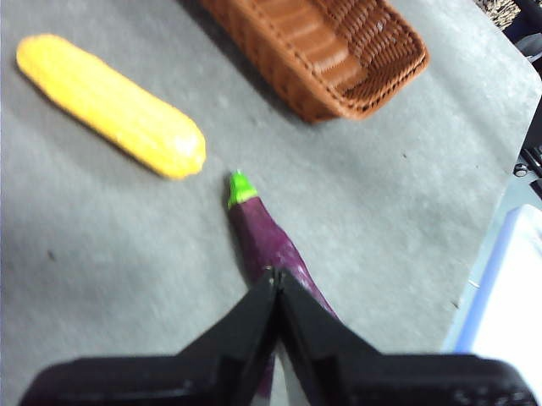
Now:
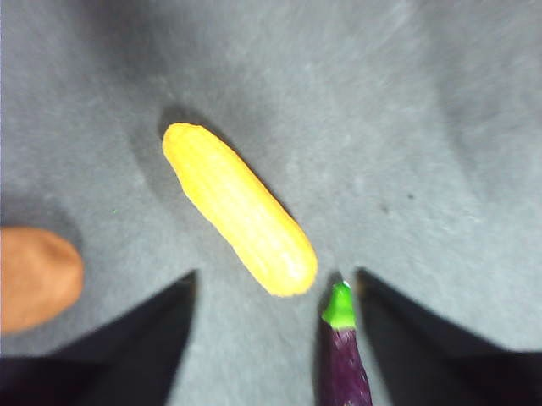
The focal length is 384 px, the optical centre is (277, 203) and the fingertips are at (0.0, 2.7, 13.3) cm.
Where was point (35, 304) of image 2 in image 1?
out of view
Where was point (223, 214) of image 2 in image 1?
[96, 101]
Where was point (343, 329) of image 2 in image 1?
[248, 199]
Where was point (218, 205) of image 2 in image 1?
[89, 94]
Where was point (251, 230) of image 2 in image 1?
[129, 111]
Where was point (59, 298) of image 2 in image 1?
out of view
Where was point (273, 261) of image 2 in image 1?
[160, 132]
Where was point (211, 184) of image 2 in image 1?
[78, 76]
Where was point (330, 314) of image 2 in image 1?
[234, 195]
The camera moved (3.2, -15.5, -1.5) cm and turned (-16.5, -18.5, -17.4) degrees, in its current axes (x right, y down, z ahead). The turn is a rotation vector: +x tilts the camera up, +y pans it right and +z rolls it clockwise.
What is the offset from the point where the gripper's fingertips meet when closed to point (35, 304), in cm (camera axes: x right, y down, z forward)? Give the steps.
Same point in image 1: out of view, so can't triangulate
Depth by eye ≈ 20.2 cm
Right of the camera = (x - centre x) * depth / focal length = (35 - 277) * 20.2 / 384 = -12.7 cm
Down from the camera = (y - centre y) * depth / focal length = (304 - 203) * 20.2 / 384 = 5.3 cm
From the fingertips = (right, down, depth) - fingertips = (-12.7, 5.3, 20.2) - (0.0, 2.7, 13.3) = (-12.7, 2.6, 6.9) cm
Between the fingers? no
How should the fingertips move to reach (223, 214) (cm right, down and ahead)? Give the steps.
Same point in image 1: (96, 101)
Lens distortion: small
Without the rotation = (96, 101) rotated by (16.5, 18.5, 17.4) degrees = (273, -51)
Parallax in y = -51 - 214 = -265 px
Pixels from centre = -51 - 203 = -254 px
Depth = (focal length * move down - pixels from centre * move ahead) / parallax = (384 * (-15.5) - (-254) * (-1.5)) / (-265) = (-5952 - 381) / (-265) = -6333 / (-265) = 23.9 cm
Right of the camera = (x - centre x) * depth / focal length = (223 - 277) * 23.9 / 384 = -3.4 cm
Down from the camera = (y - centre y) * depth / focal length = (214 - 203) * 23.9 / 384 = 0.7 cm
From the fingertips = (right, down, depth) - fingertips = (-3.4, 0.7, 23.9) - (0.0, 2.7, 13.3) = (-3.4, -2.0, 10.6) cm
Between the fingers? no
